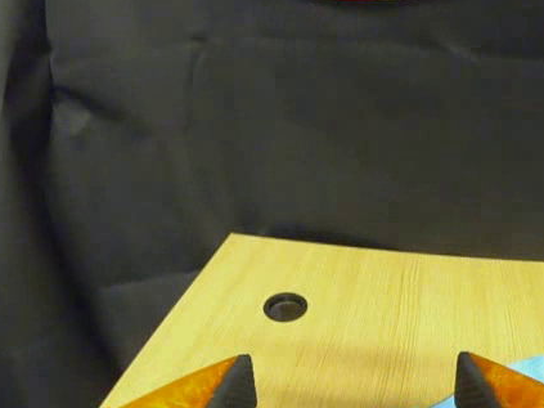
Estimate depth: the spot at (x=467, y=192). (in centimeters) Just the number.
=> 46.6
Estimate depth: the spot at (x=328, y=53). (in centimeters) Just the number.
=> 44.5
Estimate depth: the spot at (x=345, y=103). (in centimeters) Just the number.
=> 47.1
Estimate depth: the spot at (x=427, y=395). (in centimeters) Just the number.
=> 34.2
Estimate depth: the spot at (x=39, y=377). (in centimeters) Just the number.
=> 51.1
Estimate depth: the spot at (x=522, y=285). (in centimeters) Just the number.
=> 45.2
